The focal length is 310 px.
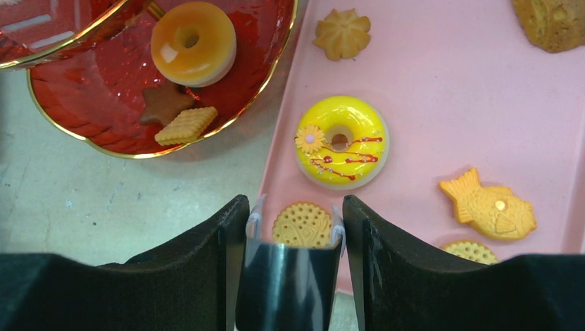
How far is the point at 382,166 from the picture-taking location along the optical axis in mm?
216

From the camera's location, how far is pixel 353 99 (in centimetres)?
21.4

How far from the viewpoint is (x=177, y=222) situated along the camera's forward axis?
25.8cm

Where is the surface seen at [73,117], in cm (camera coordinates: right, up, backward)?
(-17.8, 3.9, -25.0)

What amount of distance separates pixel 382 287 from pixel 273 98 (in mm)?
199

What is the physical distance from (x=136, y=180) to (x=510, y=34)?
0.322 metres

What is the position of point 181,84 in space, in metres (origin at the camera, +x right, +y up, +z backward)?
(-0.095, 0.069, -0.263)

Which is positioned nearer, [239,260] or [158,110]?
[239,260]

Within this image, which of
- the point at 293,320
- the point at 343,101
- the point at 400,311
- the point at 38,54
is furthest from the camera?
the point at 343,101

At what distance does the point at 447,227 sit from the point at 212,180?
18.5 centimetres

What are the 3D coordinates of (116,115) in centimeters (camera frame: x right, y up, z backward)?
(-15.2, 4.3, -26.6)

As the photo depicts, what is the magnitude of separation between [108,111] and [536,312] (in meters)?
0.306

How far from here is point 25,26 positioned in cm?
12.9

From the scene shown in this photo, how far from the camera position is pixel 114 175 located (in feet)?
0.898

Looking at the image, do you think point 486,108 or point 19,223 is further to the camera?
point 19,223

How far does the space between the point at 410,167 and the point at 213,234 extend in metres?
0.173

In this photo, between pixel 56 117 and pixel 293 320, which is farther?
pixel 56 117

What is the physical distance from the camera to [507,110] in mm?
217

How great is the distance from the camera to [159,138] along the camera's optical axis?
0.729 ft

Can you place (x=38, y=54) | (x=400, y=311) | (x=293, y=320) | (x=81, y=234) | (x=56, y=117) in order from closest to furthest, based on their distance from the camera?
(x=400, y=311)
(x=293, y=320)
(x=38, y=54)
(x=56, y=117)
(x=81, y=234)

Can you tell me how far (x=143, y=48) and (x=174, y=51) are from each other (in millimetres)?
67

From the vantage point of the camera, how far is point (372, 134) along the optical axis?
20.5cm

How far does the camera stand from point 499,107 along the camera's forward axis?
8.58 inches
